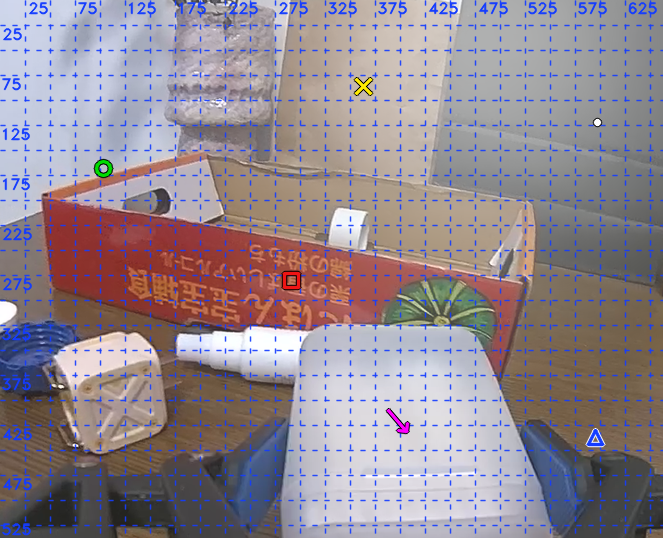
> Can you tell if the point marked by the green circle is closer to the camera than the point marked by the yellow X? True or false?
False.
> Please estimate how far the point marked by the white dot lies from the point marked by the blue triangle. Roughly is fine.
Best guess: 14 inches.
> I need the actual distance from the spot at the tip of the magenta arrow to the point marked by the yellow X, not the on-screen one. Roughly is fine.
Roughly 21 inches.
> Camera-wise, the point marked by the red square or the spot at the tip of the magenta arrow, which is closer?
Should be the spot at the tip of the magenta arrow.
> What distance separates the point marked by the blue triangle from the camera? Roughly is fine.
The depth is 10 inches.
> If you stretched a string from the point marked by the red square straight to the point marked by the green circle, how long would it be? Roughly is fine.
About 26 inches apart.
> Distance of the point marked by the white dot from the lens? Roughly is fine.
Close to 19 inches.
